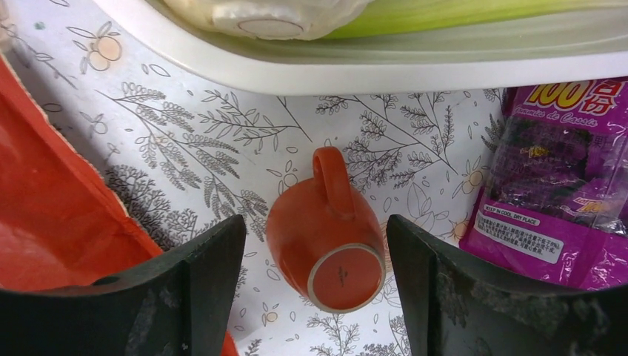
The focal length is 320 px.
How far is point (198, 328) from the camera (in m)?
0.093
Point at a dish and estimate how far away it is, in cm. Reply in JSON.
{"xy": [415, 70], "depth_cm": 9.6}
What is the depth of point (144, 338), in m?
0.065
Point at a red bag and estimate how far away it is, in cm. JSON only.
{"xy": [52, 208], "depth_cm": 14.3}
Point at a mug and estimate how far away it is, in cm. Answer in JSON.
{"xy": [326, 248], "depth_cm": 14.0}
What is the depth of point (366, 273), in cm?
14.8
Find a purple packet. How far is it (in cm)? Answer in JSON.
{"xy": [551, 186], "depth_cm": 16.9}
